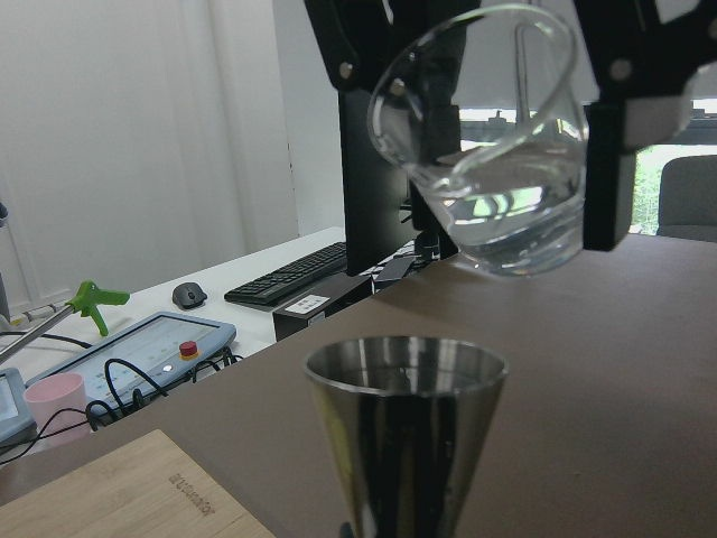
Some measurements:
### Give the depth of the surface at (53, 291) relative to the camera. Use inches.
91.4in.

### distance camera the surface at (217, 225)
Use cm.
257.2cm.

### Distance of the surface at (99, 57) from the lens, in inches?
90.4in.

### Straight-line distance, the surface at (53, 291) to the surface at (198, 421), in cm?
210.0cm.

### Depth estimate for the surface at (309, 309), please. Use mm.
957mm.

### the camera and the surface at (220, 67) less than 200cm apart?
No.

